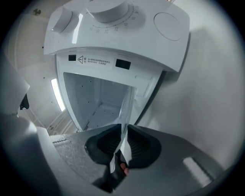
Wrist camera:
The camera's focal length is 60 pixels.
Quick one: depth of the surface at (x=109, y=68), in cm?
9.4 cm
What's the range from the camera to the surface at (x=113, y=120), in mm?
364 mm
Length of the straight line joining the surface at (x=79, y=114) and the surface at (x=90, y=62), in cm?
22.2 cm
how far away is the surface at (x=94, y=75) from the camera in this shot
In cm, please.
10.0 cm
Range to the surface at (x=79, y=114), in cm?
20.4 cm
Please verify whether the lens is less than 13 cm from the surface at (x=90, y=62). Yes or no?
yes
